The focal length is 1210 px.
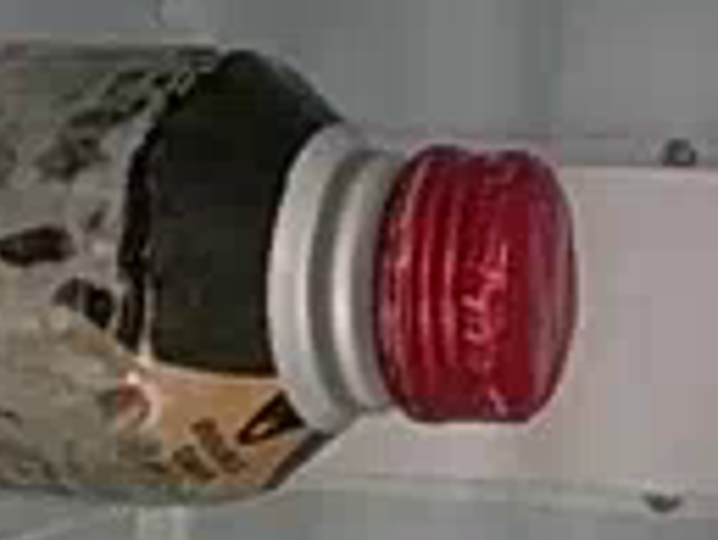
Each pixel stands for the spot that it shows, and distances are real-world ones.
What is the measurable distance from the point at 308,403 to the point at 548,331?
0.105ft

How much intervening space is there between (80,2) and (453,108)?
0.094m

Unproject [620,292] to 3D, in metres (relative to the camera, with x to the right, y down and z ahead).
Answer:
(0.067, 0.006, 0.308)

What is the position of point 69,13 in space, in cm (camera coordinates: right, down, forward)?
(-6.6, -6.2, 31.8)

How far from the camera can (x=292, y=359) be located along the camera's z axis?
0.521 feet

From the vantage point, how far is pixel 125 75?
0.169 metres

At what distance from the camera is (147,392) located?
0.523ft

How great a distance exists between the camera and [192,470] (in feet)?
0.546

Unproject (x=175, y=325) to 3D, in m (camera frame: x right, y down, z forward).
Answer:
(-0.021, 0.007, 0.157)

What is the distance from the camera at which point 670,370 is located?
0.994ft

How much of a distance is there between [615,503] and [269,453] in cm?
17.2

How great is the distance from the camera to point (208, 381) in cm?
15.9

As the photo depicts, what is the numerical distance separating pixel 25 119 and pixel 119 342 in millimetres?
32

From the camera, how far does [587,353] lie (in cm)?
31.1

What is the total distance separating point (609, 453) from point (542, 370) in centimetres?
15.7

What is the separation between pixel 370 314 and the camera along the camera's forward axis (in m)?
0.159

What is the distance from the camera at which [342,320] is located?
0.157 m

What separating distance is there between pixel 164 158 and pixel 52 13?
0.168m
